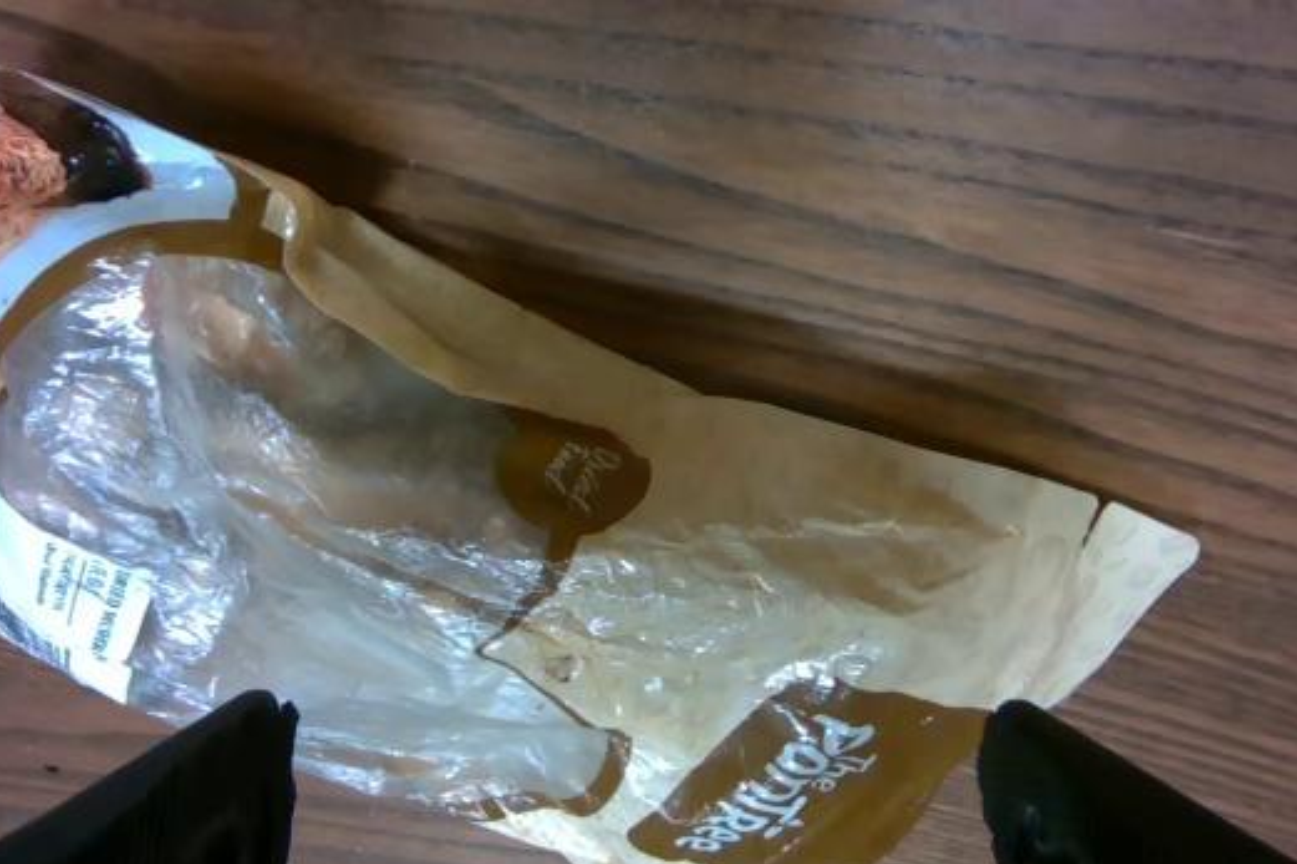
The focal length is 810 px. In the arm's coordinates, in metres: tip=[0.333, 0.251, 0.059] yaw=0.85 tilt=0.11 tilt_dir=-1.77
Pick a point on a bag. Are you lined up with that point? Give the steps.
Bag: pixel (519, 536)
Spot straight below the gripper: (676, 590)
Gap right in the image: about -0.022 m
Gap up in the image: about 0.009 m
Image right, in the arm's axes = (cos(yaw), sin(yaw)) = (cos(0.85), sin(0.85)) = (0.660, 0.751)
Image up, in the arm's axes = (-sin(yaw), cos(yaw)) = (-0.751, 0.660)
Move = gap right * image right + gap up * image up = -0.022 * (0.660, 0.751) + 0.009 * (-0.751, 0.660) = (-0.021, -0.011) m
Goal = tip + move = (0.333, 0.251) + (-0.021, -0.011) = (0.312, 0.240) m
Length of the move = sqrt((-0.021)^2 + (-0.011)^2) = 0.024 m
Lined up (within 0.02 m)? 0.024 >= 0.02, so no
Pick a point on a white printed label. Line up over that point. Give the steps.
White printed label: pixel (56, 601)
Spot straight below the gripper: (676, 590)
Gap right in the image: about -0.106 m
Gap up in the image: about -0.013 m
Image right, in the arm's axes = (cos(yaw), sin(yaw)) = (cos(0.85), sin(0.85)) = (0.660, 0.751)
Image up, in the arm's axes = (-sin(yaw), cos(yaw)) = (-0.751, 0.660)
Move = gap right * image right + gap up * image up = -0.106 * (0.660, 0.751) + (-0.013) * (-0.751, 0.660) = (-0.060, -0.088) m
Goal = tip + move = (0.333, 0.251) + (-0.060, -0.088) = (0.273, 0.163) m
Length of the move = sqrt((-0.060)^2 + (-0.088)^2) = 0.107 m
Lined up before the move (within 0.02 m)? 0.107 >= 0.02, so no
